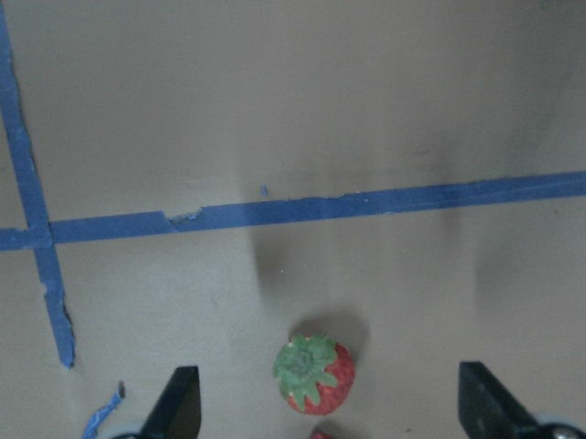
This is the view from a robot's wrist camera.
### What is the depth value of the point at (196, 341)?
The depth is 0.189 m.

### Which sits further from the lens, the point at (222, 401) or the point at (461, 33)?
The point at (222, 401), I'd say.

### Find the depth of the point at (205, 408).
I'd say 0.197 m.

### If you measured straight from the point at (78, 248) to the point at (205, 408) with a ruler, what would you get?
I'd say 0.092 m.

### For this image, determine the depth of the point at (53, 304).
Looks like 0.187 m.

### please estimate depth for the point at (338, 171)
Roughly 0.170 m from the viewpoint.

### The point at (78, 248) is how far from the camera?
Around 0.181 m.

